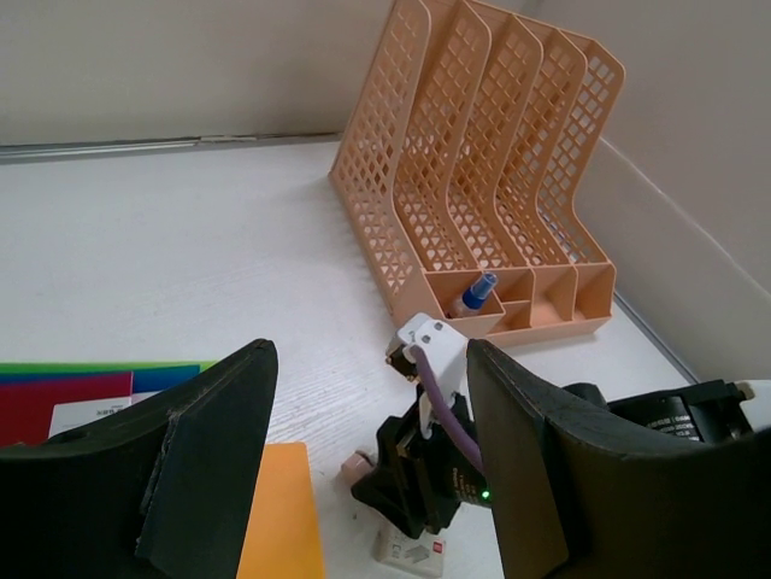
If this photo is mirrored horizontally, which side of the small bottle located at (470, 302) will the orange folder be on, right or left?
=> right
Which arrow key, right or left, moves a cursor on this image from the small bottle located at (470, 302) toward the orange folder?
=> left
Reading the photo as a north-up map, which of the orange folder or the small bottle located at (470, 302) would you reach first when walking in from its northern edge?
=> the small bottle
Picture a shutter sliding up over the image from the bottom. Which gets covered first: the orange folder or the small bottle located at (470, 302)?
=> the orange folder
